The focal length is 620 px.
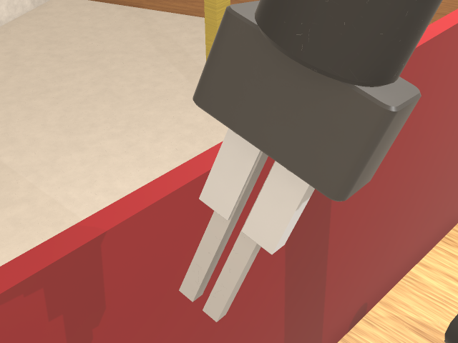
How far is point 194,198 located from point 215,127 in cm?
233.6

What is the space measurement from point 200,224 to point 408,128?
319 mm

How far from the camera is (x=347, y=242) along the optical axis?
68.1 centimetres

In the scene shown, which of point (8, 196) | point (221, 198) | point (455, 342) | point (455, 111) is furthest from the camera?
point (8, 196)

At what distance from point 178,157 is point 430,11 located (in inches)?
91.91

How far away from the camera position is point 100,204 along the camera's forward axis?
2321 mm

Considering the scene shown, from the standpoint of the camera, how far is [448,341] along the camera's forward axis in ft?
2.132

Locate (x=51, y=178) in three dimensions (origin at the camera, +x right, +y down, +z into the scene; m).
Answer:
(-0.701, 0.027, 2.463)

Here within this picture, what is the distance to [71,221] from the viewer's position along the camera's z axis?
7.361 feet

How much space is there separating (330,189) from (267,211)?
0.052 metres

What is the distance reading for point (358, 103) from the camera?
10.62 inches

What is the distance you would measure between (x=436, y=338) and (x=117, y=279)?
1.704 ft

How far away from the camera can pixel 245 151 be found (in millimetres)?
330

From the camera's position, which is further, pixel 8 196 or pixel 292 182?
pixel 8 196

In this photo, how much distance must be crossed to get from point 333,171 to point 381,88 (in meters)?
0.043

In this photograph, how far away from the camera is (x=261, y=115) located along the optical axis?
29.9 cm

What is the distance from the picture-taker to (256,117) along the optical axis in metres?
0.301

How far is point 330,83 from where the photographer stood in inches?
10.81

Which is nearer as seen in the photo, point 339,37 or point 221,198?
point 339,37

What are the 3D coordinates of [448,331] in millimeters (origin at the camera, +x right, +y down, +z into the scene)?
(226, 165, 645)

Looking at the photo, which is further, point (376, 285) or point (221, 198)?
point (376, 285)

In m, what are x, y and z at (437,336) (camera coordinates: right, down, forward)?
(0.264, 0.210, 0.791)

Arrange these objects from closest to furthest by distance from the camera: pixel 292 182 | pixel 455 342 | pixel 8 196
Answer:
pixel 292 182 → pixel 455 342 → pixel 8 196
